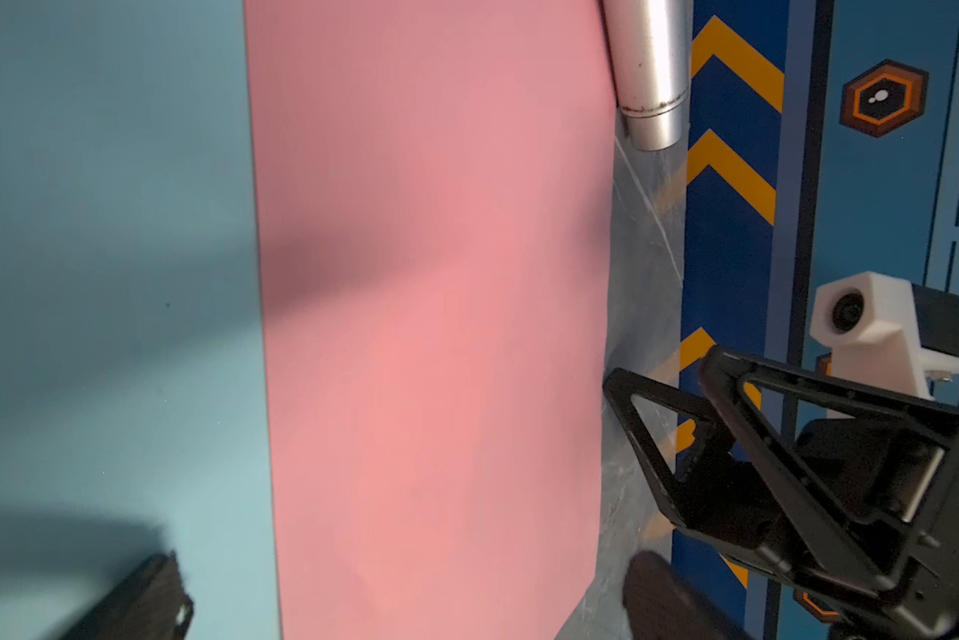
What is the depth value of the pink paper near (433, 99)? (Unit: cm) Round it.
Approx. 14 centimetres.
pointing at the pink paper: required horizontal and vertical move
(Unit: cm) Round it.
Right: 1 centimetre, up: 7 centimetres.
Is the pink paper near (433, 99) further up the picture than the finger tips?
Yes.
